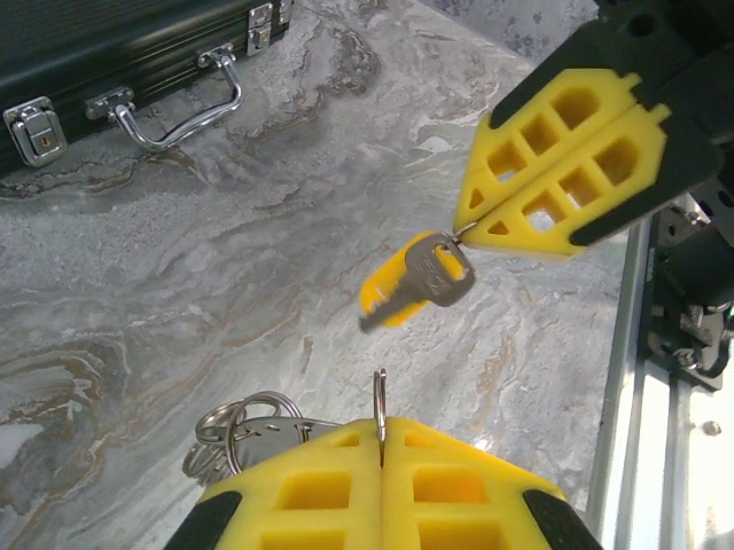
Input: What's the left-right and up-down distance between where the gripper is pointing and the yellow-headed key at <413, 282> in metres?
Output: 0.012 metres to the right, 0.000 metres up
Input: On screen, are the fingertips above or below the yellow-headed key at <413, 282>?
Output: below
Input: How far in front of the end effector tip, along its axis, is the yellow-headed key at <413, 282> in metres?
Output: 0.075 metres
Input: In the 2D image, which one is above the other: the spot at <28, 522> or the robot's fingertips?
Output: the robot's fingertips
